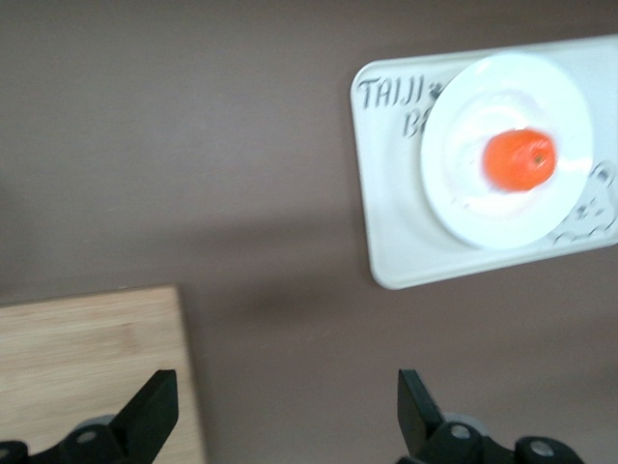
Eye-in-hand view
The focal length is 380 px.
Of the two, pixel column 487, row 197 and pixel column 180, row 69, the one nearest the camera is pixel column 180, row 69.
The camera is separated from pixel column 136, row 192 by 15.8 in.
Measured in 3D, the distance from pixel column 136, row 192 to pixel column 460, row 193 is 15.0 in.
The camera's distance to pixel column 460, row 193 comes out to 18.5 in.
Taking depth into account, pixel column 180, row 69 and pixel column 487, row 197 are 15.5 in apart.
